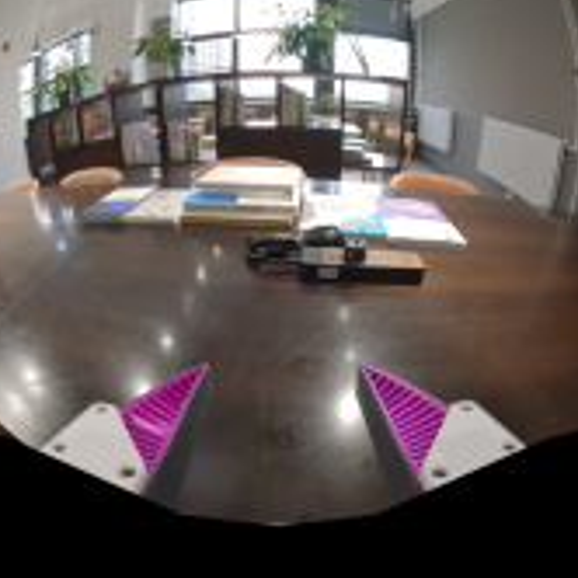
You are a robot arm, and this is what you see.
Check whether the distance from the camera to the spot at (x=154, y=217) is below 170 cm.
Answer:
Yes.
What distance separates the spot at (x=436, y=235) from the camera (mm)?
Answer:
628 mm.
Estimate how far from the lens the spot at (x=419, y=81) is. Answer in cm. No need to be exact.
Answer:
466 cm.
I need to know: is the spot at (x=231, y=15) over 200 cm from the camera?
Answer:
Yes.
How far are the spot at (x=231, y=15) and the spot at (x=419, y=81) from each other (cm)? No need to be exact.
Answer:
418 cm.
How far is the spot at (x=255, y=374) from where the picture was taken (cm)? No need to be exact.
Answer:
35 cm.
